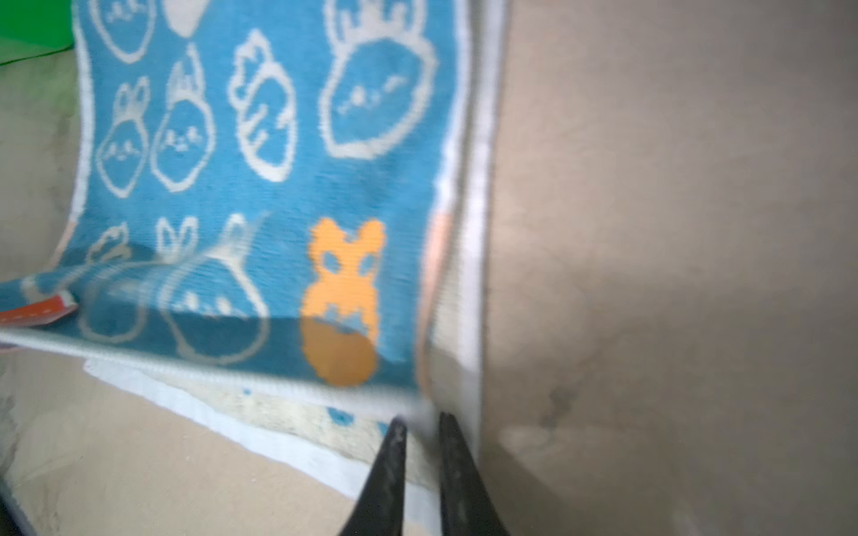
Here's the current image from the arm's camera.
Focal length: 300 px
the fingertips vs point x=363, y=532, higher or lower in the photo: higher
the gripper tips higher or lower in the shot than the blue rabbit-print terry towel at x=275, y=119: lower
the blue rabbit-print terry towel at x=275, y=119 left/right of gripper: left
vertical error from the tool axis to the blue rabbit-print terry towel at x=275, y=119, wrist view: up by 3 inches
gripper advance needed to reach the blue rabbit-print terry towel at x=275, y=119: 3 inches
